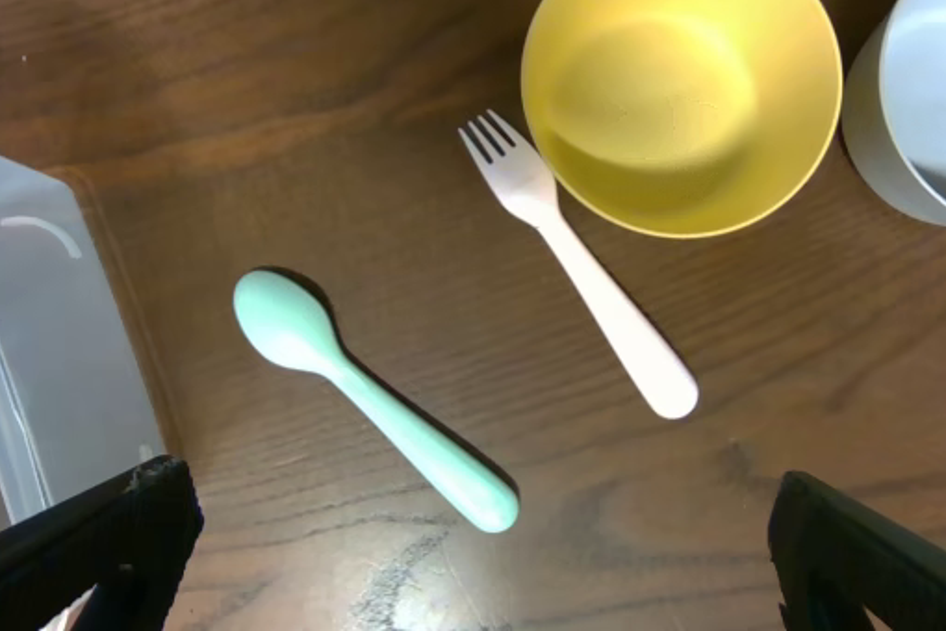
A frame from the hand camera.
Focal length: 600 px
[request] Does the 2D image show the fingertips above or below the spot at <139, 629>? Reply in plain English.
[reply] The fingertips appear above the spot at <139, 629> in the 2D image.
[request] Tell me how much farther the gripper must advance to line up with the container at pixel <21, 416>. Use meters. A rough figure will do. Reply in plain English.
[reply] Close to 0.07 meters.
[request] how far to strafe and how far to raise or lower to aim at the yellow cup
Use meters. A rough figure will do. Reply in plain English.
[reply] 0.09 meters to the right and 0.05 meters up, roughly.
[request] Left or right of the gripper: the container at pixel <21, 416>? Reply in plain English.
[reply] My answer: left.
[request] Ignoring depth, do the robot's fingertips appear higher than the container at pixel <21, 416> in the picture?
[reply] No.
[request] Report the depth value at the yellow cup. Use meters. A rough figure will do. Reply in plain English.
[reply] Close to 0.27 meters.
